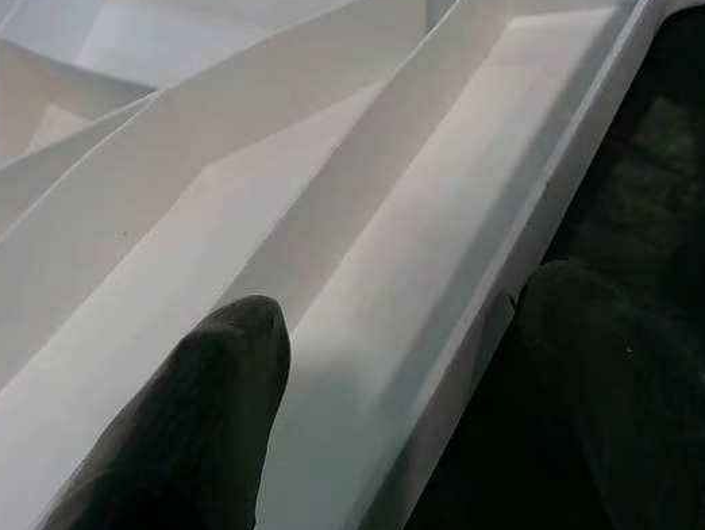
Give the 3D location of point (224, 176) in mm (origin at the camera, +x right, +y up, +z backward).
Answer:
(-41, 29, -177)

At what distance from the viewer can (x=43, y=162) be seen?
6.18 inches

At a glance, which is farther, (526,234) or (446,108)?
(446,108)

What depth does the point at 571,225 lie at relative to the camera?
15.3 centimetres

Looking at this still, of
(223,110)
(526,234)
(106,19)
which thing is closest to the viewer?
(526,234)

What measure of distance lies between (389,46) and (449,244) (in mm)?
81

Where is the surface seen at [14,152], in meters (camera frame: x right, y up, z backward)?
(-0.119, 0.040, -0.193)

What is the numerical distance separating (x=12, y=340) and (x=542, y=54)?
0.594 feet

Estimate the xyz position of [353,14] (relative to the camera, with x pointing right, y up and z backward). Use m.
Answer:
(0.000, 0.082, -0.176)

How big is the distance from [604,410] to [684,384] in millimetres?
15

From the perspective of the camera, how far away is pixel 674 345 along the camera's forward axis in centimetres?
6.7

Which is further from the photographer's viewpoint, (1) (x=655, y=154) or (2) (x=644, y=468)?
(1) (x=655, y=154)

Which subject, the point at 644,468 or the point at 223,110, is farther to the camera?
the point at 223,110

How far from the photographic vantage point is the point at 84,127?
0.16m

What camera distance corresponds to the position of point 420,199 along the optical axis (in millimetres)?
158

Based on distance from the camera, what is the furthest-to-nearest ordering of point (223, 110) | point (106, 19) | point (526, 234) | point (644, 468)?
point (106, 19)
point (223, 110)
point (526, 234)
point (644, 468)

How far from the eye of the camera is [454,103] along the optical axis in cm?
17.7

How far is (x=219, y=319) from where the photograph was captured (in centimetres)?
8.6

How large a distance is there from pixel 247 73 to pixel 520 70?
0.09 m

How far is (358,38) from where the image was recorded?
0.18 meters

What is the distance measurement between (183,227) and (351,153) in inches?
2.30

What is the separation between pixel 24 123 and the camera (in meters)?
0.20

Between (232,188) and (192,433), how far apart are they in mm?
121
